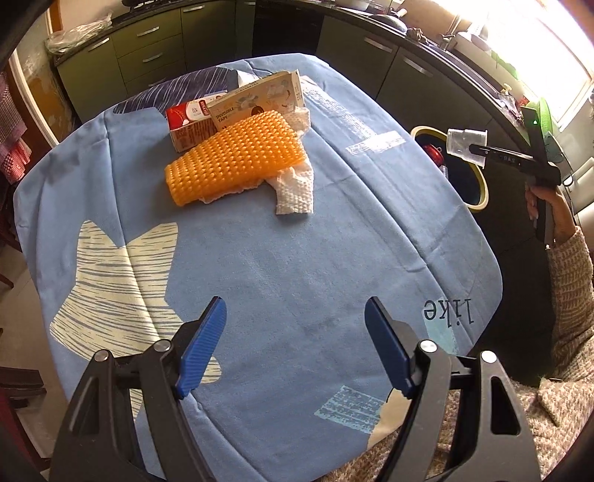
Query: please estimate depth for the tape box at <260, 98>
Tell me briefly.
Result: Around 8.5 inches.
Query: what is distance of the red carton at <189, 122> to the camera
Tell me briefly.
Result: 8.3 inches from the camera.
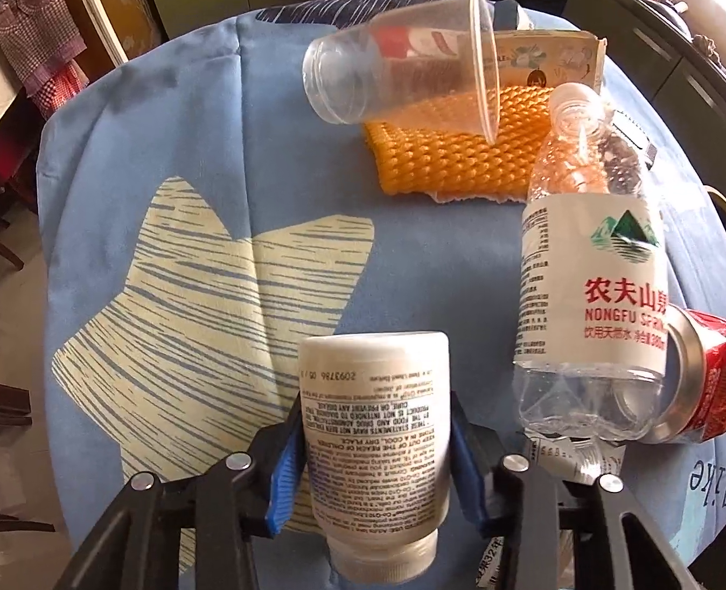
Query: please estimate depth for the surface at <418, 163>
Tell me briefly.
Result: Around 5.8 inches.
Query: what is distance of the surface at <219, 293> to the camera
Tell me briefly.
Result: 5.9 inches from the camera.
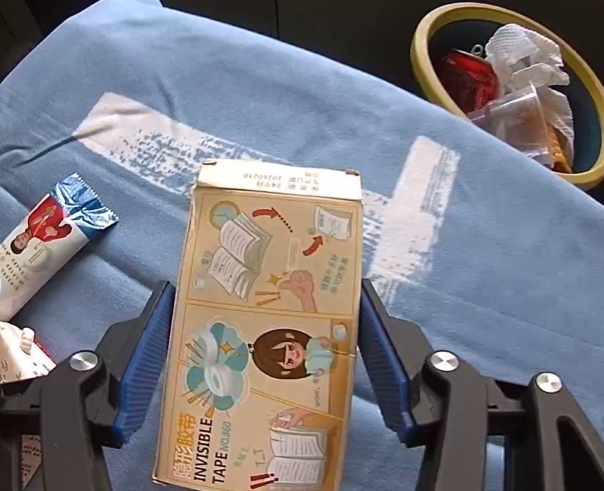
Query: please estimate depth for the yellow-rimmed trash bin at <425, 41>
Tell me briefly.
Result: Around 11.3 inches.
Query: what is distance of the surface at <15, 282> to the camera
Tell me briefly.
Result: 5.5 inches from the camera.
